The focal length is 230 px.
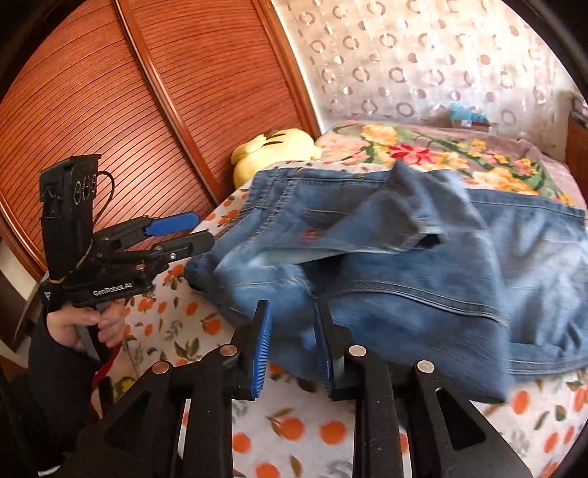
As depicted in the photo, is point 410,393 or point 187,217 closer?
point 410,393

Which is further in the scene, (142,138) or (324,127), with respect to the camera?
(324,127)

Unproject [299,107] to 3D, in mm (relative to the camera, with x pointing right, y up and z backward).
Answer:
(39, 774, -1079)

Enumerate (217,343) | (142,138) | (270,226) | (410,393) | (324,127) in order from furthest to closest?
(324,127) → (142,138) → (270,226) → (217,343) → (410,393)

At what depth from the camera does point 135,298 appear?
0.329 meters

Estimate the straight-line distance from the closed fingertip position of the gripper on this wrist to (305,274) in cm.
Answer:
8.6

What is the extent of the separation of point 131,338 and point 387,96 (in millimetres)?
2094

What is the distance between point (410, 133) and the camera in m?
0.947

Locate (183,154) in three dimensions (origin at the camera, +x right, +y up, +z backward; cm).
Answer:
(-39.6, 35.1, -72.2)

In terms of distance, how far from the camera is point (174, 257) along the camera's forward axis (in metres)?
0.160

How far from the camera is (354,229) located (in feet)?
0.673

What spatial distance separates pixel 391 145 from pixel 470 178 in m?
0.422

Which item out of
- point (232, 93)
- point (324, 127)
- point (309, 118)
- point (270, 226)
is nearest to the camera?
point (270, 226)

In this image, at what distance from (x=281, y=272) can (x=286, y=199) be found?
12.3 centimetres

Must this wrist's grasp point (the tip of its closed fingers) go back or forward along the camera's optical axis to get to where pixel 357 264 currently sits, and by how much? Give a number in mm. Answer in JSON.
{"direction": "forward", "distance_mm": 58}

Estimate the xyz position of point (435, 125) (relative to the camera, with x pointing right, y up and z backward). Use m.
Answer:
(1.147, 1.000, -1.380)

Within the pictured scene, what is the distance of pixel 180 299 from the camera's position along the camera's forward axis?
0.288 metres

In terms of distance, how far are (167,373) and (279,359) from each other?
128mm

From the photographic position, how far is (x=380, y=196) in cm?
21.2

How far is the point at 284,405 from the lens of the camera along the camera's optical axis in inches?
6.30

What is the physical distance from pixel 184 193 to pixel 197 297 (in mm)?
623

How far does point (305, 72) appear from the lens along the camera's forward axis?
5.459ft

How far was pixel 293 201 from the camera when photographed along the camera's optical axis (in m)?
0.293

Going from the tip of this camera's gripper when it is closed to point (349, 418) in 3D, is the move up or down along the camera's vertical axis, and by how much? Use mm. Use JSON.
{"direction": "down", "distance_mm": 91}

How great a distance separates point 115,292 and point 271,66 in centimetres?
118.0

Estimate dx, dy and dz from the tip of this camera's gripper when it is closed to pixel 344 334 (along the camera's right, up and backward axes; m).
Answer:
(0.021, 0.001, 0.038)

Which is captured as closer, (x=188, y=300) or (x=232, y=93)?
(x=188, y=300)
